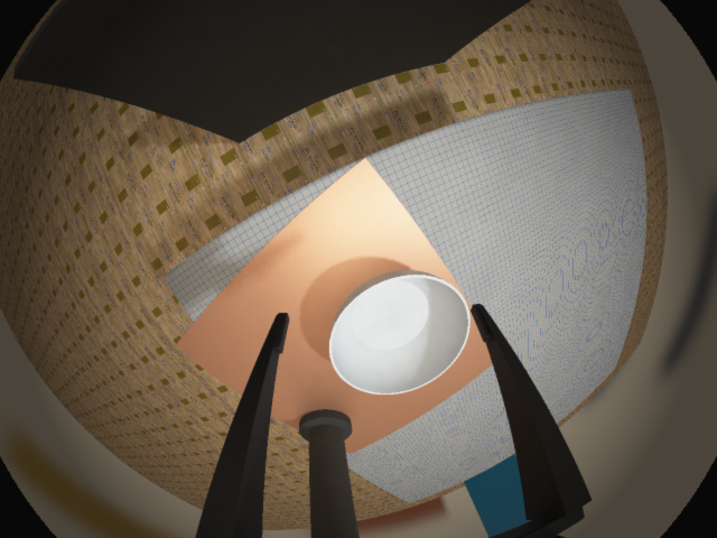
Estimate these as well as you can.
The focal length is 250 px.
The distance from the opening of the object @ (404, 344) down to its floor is 5.6 centimeters.
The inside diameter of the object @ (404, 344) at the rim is 15.1 centimeters.
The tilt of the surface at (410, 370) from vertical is 23 degrees.
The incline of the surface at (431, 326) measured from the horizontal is 48 degrees.
